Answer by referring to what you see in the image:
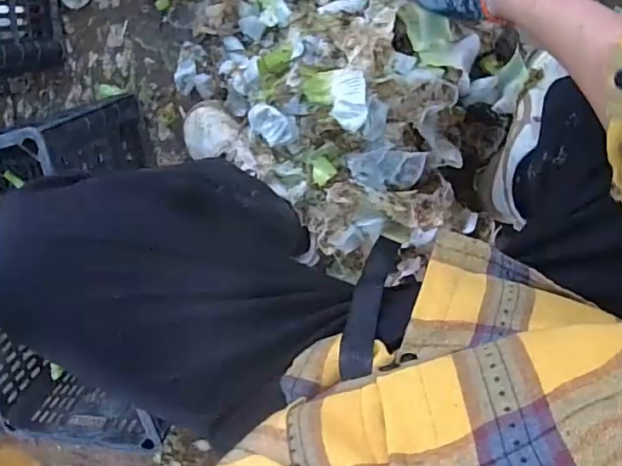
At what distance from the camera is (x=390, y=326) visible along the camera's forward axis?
36.9cm

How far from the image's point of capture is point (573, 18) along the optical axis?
26.3 cm

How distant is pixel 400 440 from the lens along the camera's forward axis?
23.8 cm

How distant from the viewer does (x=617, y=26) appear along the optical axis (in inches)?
10.11

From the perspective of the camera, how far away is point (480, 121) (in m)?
0.633

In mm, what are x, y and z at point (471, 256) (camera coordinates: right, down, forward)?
(128, 19, 400)

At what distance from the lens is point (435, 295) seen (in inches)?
14.27

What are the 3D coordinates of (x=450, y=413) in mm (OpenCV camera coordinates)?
(69, 89, 241)

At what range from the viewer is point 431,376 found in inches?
10.45

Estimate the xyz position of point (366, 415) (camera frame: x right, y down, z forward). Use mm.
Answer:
(30, 97, 266)

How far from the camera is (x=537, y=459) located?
7.66 inches

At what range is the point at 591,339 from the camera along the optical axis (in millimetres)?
220
